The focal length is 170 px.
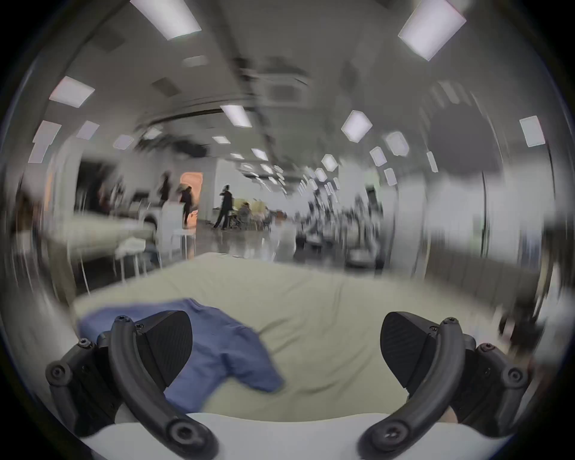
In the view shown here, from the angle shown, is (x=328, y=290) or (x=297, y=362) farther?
(x=328, y=290)

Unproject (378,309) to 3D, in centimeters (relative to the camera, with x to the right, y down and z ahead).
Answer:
(47.1, 41.1, 74.5)

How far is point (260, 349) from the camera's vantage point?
1.267 ft

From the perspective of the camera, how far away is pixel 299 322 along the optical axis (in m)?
0.571

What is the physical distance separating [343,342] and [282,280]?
0.546 metres

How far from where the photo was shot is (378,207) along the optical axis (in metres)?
2.794

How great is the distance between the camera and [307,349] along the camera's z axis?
0.430m

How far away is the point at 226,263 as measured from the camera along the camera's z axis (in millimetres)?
1051

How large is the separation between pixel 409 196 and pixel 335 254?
2400 millimetres

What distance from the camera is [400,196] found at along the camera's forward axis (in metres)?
3.376

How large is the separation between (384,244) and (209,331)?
4.416 meters

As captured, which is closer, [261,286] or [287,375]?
[287,375]

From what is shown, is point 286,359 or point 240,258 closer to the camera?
point 286,359

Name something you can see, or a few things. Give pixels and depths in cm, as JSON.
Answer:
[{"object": "shirt", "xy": [218, 348], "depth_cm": 33.2}]

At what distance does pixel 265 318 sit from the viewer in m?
0.559

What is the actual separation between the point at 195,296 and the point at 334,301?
25.54 inches

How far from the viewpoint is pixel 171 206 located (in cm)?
230.3

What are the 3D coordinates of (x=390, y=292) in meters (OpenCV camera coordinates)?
(0.716, 0.434, 1.002)
